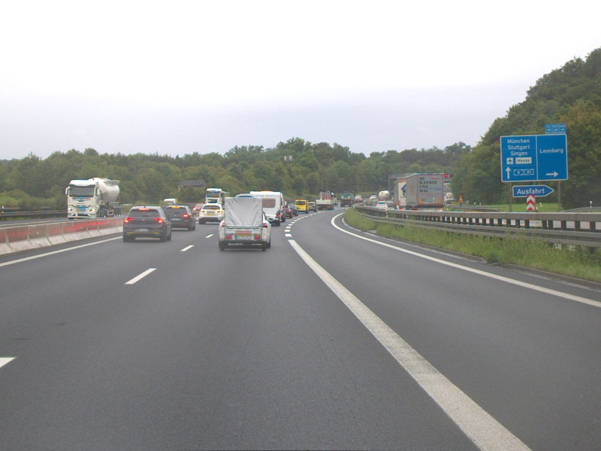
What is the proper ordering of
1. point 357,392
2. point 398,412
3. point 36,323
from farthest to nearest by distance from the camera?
point 36,323, point 357,392, point 398,412

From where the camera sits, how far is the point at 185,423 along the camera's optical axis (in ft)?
29.6

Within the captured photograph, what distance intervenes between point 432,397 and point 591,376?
2205 mm

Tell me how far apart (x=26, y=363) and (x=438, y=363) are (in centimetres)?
396

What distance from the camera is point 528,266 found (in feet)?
103

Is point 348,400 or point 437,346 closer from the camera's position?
point 348,400

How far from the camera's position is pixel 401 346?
553 inches

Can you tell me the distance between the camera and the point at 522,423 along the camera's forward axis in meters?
9.18

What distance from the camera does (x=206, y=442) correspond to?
829cm

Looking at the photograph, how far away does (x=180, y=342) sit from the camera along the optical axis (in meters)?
14.2

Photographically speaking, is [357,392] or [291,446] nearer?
[291,446]

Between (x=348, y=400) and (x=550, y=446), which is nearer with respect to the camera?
(x=550, y=446)

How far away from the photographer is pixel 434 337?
14890mm

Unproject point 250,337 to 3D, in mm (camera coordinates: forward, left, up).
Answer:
(14605, 567, -1262)

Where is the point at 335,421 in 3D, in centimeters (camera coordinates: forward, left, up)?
(917, -25, -138)

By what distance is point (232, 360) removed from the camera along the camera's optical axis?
12513 mm

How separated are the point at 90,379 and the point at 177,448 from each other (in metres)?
3.39

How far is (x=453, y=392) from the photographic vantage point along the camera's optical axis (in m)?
10.6

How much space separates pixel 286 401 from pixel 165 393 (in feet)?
3.34

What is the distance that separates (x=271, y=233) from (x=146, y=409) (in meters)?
32.2

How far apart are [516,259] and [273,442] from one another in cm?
2590

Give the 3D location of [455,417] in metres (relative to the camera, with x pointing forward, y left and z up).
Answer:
(9.36, -1.12, -1.38)

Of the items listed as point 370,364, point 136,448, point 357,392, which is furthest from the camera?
point 370,364
